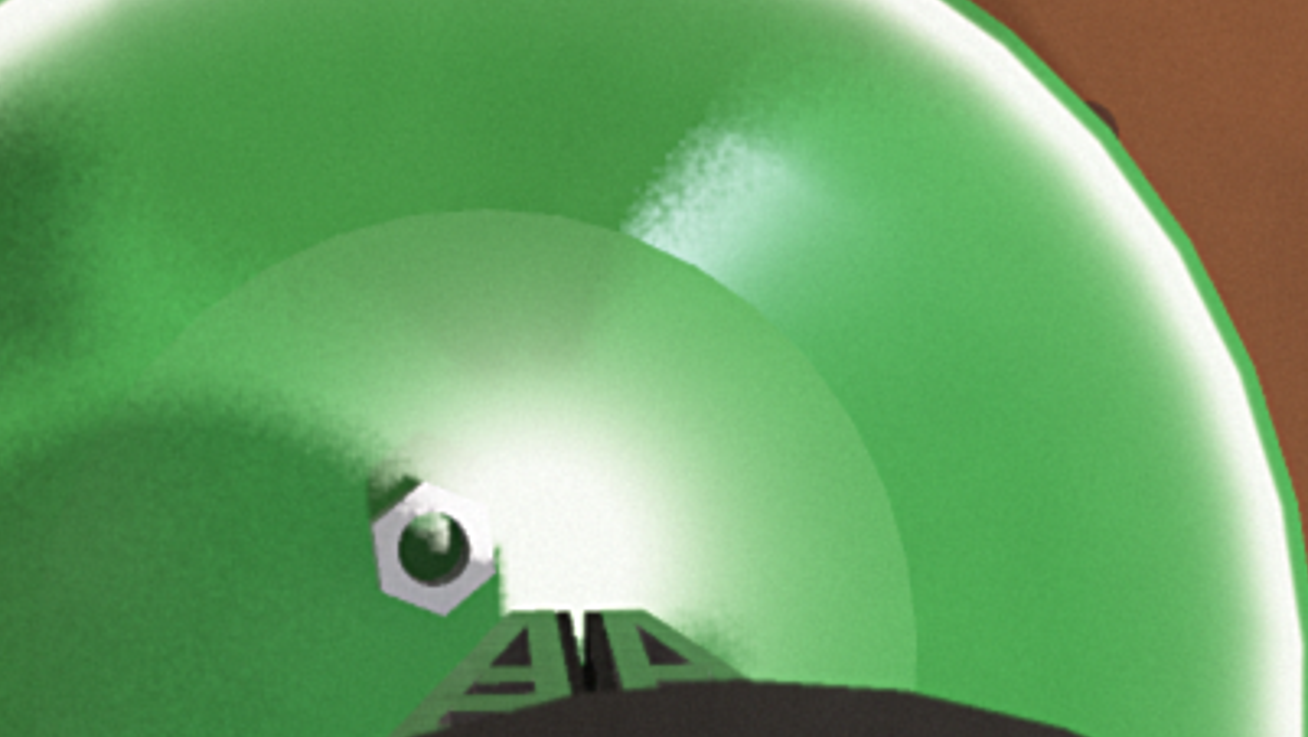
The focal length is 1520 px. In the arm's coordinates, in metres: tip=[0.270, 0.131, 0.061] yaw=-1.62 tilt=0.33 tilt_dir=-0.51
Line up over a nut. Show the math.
Nut: pixel (464, 569)
Spot straight below the gripper: (512, 599)
Offset right in the picture ≈ -0.007 m
Offset up in the picture ≈ 0.005 m
Picture right, in the arm's axes = (cos(yaw), sin(yaw)) = (cos(-1.62), sin(-1.62)) = (-0.049, -0.999)
Picture up, in the arm's axes = (-sin(yaw), cos(yaw)) = (0.999, -0.049)
Move = offset right * picture right + offset up * picture up = -0.007 * (-0.049, -0.999) + 0.005 * (0.999, -0.049) = (0.005, 0.007) m
Goal = tip + move = (0.270, 0.131) + (0.005, 0.007) = (0.275, 0.138) m
Distance to move = sqrt(0.005^2 + 0.007^2) = 0.009 m
Lined up to begin with (within 0.02 m)? 0.009 < 0.02, so yes
